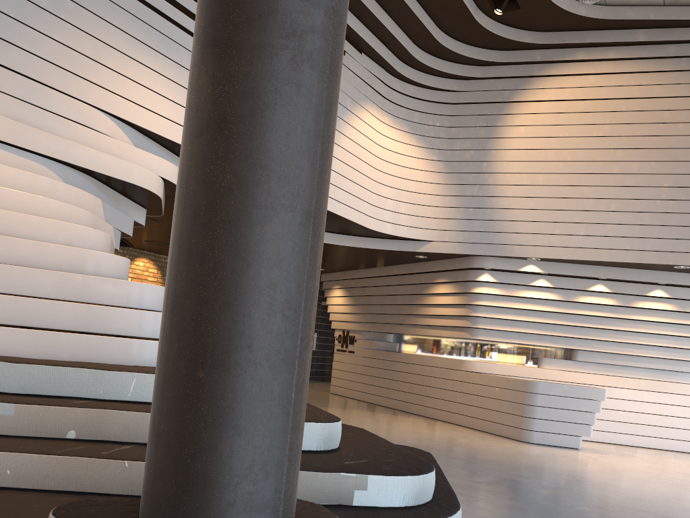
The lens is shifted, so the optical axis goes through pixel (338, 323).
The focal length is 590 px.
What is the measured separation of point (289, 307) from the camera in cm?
136

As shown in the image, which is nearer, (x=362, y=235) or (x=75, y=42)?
(x=75, y=42)

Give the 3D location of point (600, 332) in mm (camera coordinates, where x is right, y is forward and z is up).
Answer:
(4131, 9346, -139)

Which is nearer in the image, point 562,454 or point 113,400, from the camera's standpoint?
point 113,400

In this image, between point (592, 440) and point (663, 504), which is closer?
point (663, 504)

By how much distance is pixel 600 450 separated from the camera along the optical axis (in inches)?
342

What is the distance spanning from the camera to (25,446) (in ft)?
9.08

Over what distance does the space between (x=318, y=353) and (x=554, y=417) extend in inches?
257

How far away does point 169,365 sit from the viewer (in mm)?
1346

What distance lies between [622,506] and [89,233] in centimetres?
491

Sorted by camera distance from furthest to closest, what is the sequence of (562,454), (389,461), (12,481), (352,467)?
(562,454) → (389,461) → (352,467) → (12,481)

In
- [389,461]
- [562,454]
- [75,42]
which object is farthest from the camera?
[562,454]

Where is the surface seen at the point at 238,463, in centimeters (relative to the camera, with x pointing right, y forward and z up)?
(-22, 130, -31)

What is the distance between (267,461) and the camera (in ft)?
4.39

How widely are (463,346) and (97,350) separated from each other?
7.76 metres

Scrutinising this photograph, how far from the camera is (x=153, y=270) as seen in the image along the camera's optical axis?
38.5 ft

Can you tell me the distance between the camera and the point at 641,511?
5.11 metres

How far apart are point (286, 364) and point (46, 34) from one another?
14.3 feet

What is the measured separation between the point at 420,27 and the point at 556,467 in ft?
19.8

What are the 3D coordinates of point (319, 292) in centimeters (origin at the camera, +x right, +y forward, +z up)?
(-44, 1411, 73)

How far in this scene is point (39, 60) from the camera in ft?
14.5

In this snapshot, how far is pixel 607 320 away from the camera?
9.26 m

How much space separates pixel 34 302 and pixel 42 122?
1.77m
